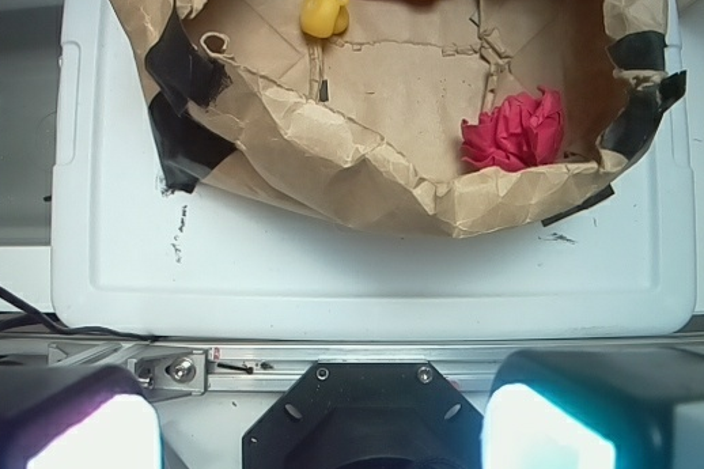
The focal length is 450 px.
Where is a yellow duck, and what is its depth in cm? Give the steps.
Location: (324, 11)
Endpoints: (301, 10), (347, 10)
Apparent size = 347 - 301 = 46 px
Physical size ~ 2.8 cm
Depth = focal length * physical size / apparent size = 450 * 2.8 / 46 = 27.4 cm
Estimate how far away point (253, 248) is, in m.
0.274
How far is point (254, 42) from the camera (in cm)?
28.6
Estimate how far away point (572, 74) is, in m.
0.271
